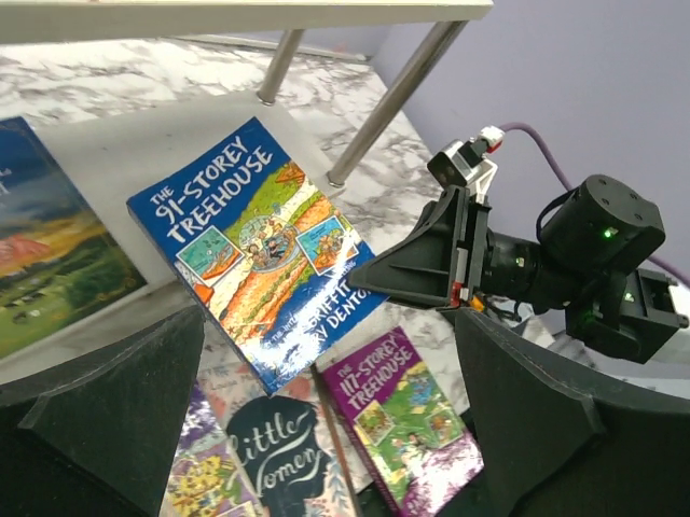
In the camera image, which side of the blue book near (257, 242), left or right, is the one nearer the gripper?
right
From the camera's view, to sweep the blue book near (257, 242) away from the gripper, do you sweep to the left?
yes
